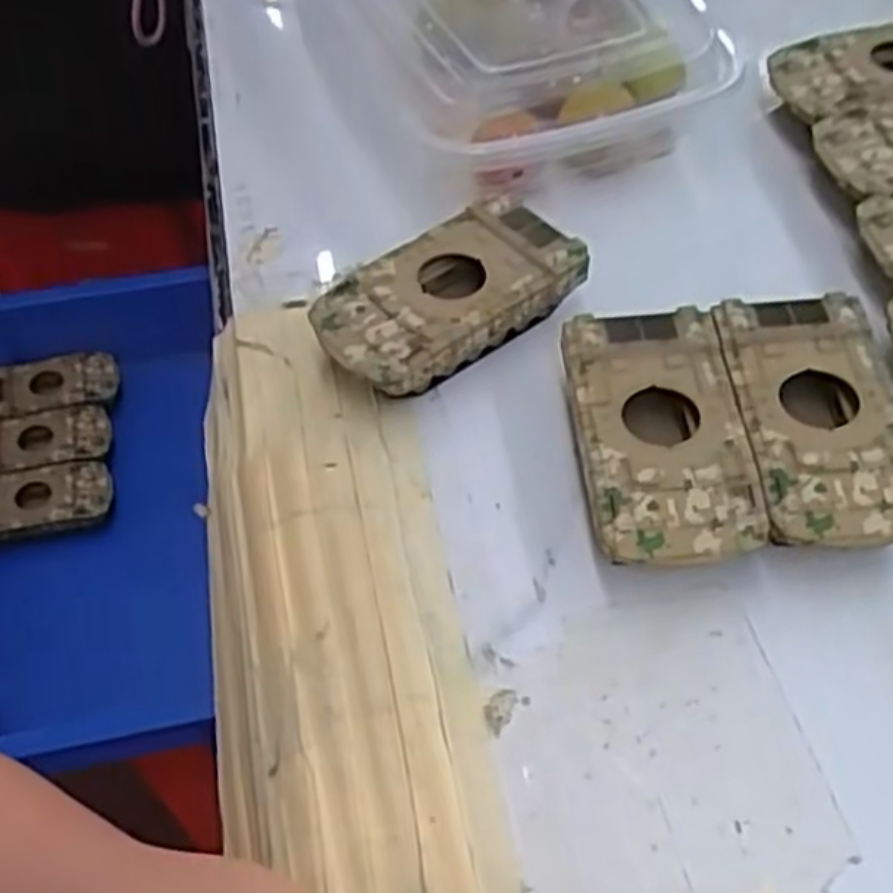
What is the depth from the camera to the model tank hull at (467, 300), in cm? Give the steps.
Edge pixels: (335, 364), (557, 229)
Actual size across the view ≈ 9.5 cm
Size in pixels = √((557 − 335)² + (364 − 229)²) = 260 px
Focal length ≈ 980 px
Depth = focal length × actual size / size in pixels = 980 × 9.5 / 260 = 35.8 cm
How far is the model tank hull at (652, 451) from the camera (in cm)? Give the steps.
Edge pixels: (639, 315), (689, 563)
Actual size across the view ≈ 8.2 cm
Size in pixels = √((689 − 639)² + (563 − 315)²) = 253 px
Depth = focal length × actual size / size in pixels = 980 × 8.2 / 253 = 31.8 cm
